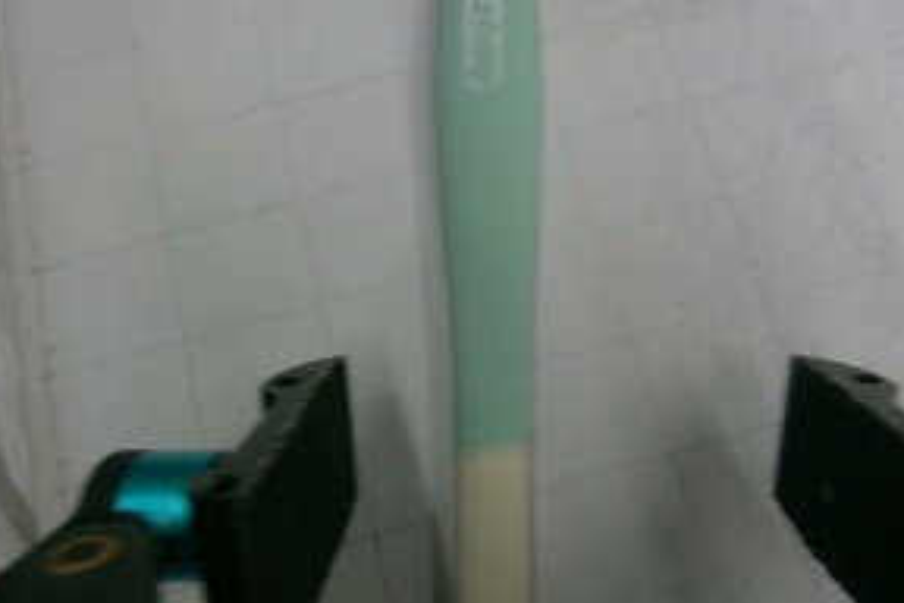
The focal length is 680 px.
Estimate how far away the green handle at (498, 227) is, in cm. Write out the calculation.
Physical span ≈ 1.5 cm
Opposite edges: (444, 227), (535, 227)
Apparent span = 535 - 444 = 91 px
Distance from the camera = focal length · physical span / apparent span = 680 · 1.5 / 91 = 11.2 cm
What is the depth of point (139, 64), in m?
0.127
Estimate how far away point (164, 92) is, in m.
0.125
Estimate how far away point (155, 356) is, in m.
0.114
